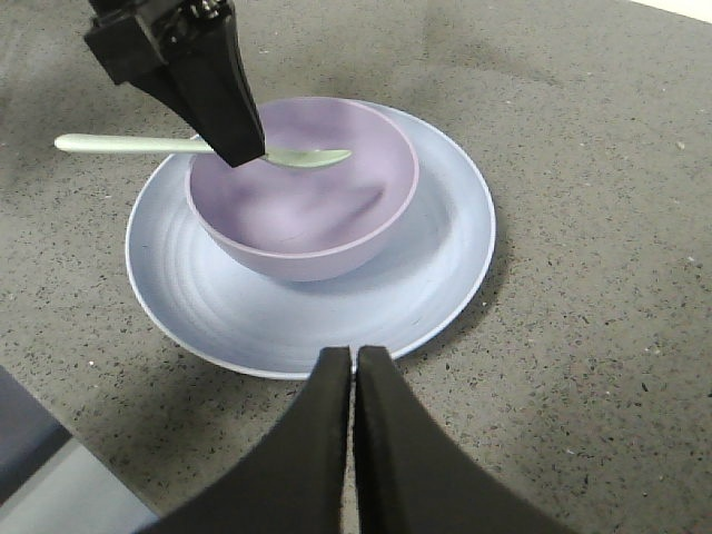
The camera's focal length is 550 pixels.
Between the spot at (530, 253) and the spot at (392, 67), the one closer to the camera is the spot at (530, 253).
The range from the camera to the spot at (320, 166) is 36.7 cm.
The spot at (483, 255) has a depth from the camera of 33.1 cm.
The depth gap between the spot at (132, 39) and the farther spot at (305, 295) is 11.3 cm.
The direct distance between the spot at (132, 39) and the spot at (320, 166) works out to 15.7 cm.
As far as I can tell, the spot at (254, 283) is 34.9 cm from the camera.
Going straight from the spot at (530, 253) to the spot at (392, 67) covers 23.4 cm.
